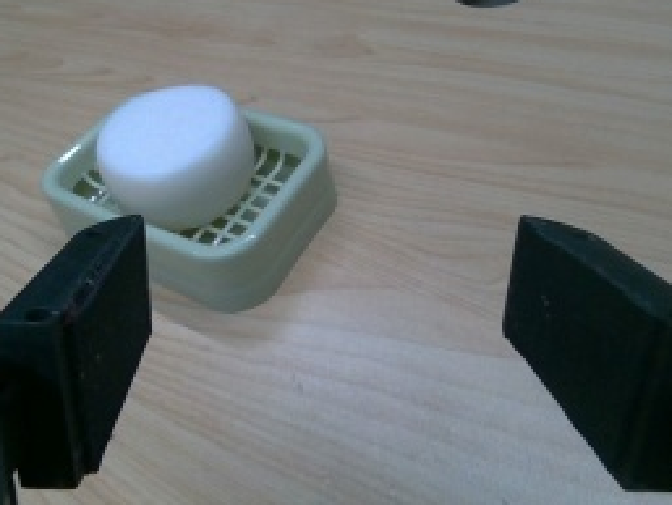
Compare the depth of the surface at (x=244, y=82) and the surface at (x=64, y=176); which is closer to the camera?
It looks like the surface at (x=64, y=176) is nearer.
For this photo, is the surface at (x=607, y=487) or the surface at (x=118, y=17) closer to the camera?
The surface at (x=607, y=487) is closest.
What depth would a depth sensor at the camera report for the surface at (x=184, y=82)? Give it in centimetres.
34.9 cm or so.
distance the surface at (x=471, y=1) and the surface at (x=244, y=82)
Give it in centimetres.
They're about 17.3 cm apart.
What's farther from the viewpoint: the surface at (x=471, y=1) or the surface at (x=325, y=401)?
Looks like the surface at (x=471, y=1).
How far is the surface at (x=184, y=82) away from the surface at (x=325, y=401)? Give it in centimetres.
The distance is about 23.6 cm.
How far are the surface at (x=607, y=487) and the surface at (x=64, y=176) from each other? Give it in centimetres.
Just about 24.5 cm.
